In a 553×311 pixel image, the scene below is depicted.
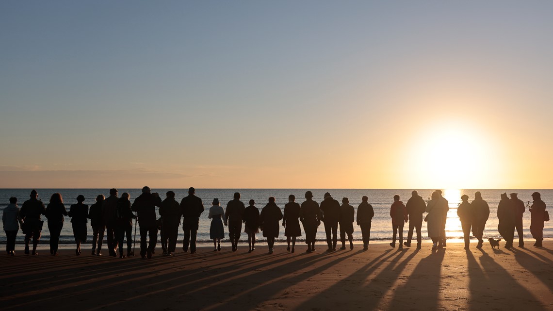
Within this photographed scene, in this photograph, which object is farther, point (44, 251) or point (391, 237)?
point (391, 237)

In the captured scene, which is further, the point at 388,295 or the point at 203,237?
the point at 203,237

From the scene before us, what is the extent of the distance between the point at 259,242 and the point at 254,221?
7694 millimetres

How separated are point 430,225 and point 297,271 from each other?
24.0 feet

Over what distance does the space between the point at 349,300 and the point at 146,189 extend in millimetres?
7165

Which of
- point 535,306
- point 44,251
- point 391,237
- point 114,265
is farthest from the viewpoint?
point 391,237

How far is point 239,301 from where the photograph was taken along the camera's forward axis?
765 centimetres

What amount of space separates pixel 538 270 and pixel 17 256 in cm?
1324

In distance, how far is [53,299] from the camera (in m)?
7.67

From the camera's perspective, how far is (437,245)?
17609 millimetres

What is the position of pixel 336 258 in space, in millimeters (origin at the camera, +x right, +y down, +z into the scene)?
(1610, 2763, 13617)

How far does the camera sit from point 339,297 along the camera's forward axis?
7.93m

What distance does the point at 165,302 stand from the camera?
24.5 feet

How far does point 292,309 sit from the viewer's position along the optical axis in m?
7.08

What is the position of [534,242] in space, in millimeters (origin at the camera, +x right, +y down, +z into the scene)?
(9641, 3265, 18953)

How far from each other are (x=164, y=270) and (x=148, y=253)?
2.39m

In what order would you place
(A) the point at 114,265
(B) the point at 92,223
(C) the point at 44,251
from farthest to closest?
(C) the point at 44,251 → (B) the point at 92,223 → (A) the point at 114,265

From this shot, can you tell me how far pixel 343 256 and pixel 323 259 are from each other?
39.8 inches

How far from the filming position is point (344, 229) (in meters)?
16.4

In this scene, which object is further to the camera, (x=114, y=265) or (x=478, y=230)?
(x=478, y=230)

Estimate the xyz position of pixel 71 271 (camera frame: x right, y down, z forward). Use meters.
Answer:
(-4.31, 2.43, 10.63)

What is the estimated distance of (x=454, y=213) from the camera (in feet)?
249

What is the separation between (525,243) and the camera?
61.8ft
